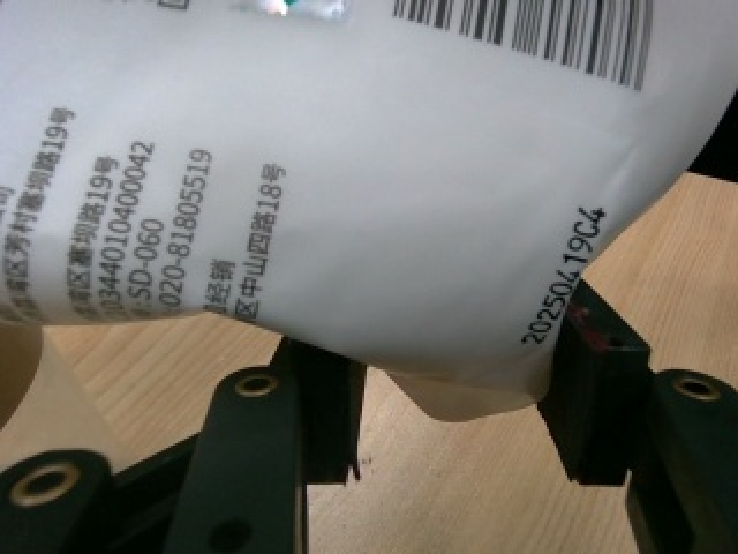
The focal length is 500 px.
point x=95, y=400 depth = 19.9 centimeters.
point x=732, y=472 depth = 5.1 centimeters.
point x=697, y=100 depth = 6.1 centimeters.
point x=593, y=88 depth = 6.2 centimeters.
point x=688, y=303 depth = 22.0 centimeters.
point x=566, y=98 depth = 6.2 centimeters.
